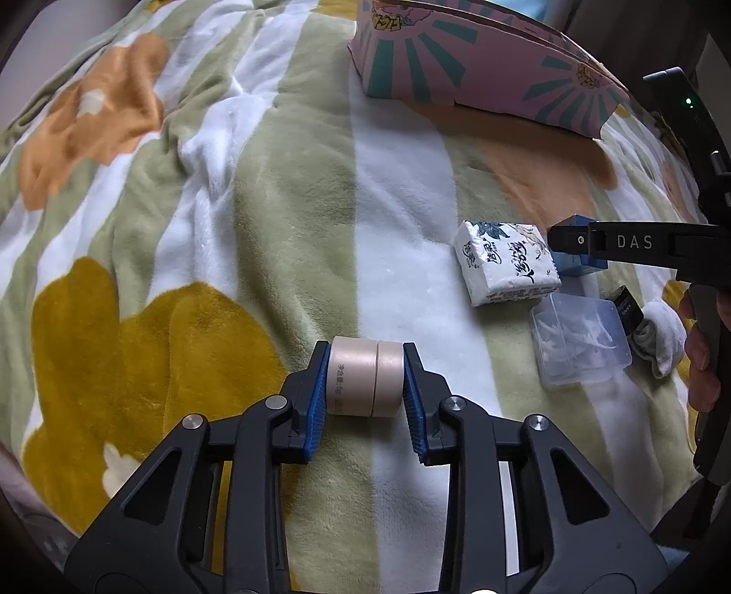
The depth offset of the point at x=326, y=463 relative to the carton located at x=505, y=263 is -0.026 m.
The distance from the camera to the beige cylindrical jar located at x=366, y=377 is 0.103 m.
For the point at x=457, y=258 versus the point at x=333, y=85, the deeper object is the point at x=333, y=85.
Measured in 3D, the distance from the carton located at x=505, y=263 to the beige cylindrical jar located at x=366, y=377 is 0.102 m.
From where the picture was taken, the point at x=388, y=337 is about 0.144 m away.
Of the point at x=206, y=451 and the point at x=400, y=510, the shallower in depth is the point at x=206, y=451.
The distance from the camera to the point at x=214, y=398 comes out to 0.118 m.
